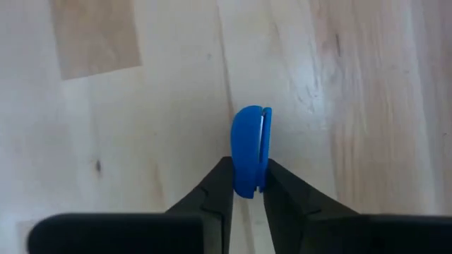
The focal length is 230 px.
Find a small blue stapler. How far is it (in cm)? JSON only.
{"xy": [250, 149], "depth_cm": 9.4}
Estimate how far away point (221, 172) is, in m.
0.087
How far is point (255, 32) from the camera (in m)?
0.111
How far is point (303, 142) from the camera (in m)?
0.111
